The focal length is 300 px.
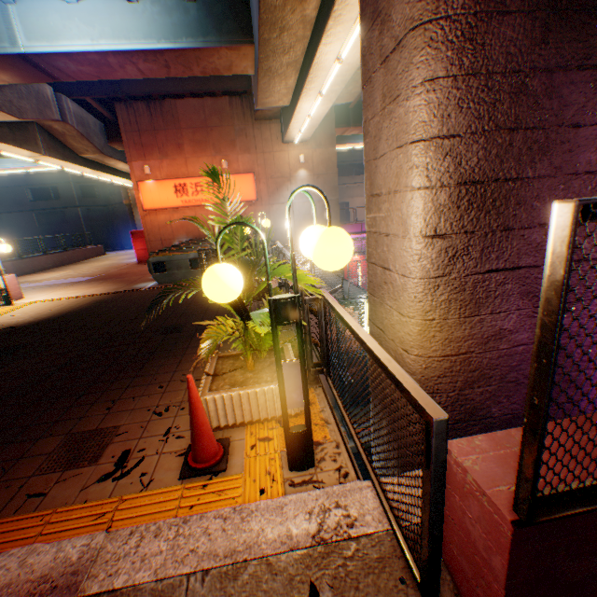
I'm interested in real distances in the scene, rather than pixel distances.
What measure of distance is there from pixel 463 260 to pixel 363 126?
1.96m

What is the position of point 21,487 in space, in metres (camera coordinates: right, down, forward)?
(-2.48, 1.69, 2.67)

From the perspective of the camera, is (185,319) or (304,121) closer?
(185,319)

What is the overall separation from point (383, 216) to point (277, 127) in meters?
17.3

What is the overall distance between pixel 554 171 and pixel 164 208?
1877cm

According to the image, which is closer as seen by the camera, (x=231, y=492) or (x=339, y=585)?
(x=339, y=585)

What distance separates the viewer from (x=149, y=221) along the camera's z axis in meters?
18.0

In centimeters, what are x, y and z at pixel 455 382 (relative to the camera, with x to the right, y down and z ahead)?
(160, 86, 303)

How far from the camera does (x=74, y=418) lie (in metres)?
3.61

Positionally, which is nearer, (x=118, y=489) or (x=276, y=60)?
(x=118, y=489)

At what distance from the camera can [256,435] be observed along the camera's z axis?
119 inches

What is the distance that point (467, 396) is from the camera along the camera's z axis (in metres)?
3.10

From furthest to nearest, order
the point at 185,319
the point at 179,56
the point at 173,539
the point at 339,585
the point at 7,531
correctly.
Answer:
the point at 179,56 → the point at 185,319 → the point at 7,531 → the point at 173,539 → the point at 339,585

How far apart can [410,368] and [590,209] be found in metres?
2.46

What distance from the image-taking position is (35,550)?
81.0 inches

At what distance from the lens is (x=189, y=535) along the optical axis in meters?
2.06

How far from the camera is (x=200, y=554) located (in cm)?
194

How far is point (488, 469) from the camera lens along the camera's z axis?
4.81 ft

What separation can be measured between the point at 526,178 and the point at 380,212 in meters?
1.29

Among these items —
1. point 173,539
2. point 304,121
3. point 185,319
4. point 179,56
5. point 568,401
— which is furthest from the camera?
point 304,121

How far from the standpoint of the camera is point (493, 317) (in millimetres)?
2893

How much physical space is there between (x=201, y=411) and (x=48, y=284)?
631 inches

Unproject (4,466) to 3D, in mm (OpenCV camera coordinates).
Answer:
(-2894, 1656, 2936)
